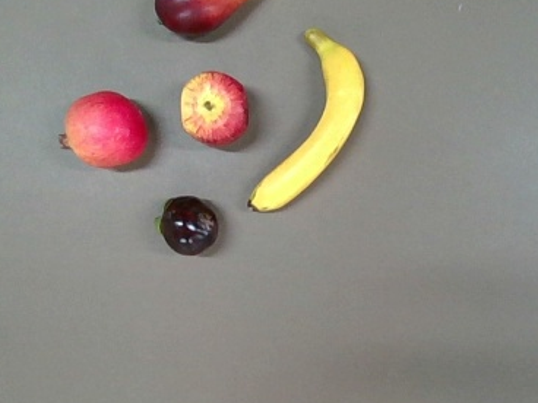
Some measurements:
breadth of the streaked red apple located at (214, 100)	63 millimetres
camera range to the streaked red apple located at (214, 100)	536 millimetres
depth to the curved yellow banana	570 millimetres
